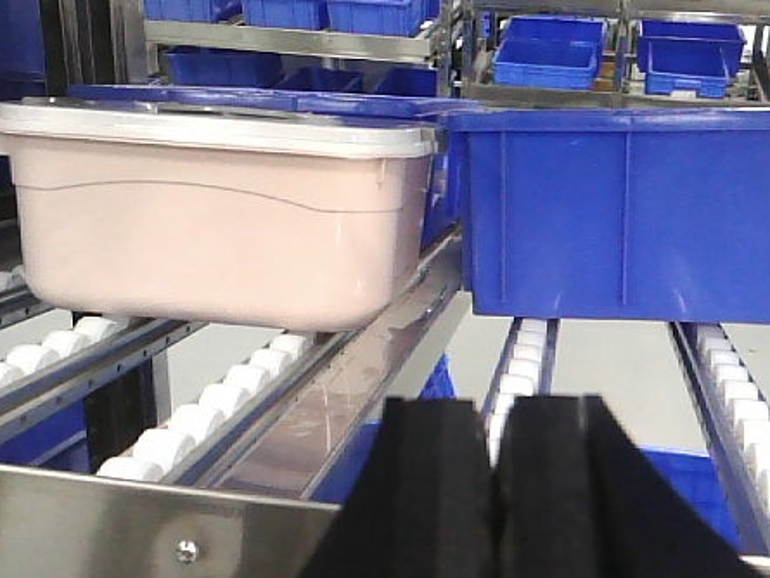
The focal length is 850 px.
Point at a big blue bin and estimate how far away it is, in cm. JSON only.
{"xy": [736, 213], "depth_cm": 67.1}
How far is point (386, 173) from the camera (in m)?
0.592
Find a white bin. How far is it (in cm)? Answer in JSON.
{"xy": [218, 213], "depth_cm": 59.7}
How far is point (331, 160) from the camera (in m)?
0.575
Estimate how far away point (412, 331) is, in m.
0.572
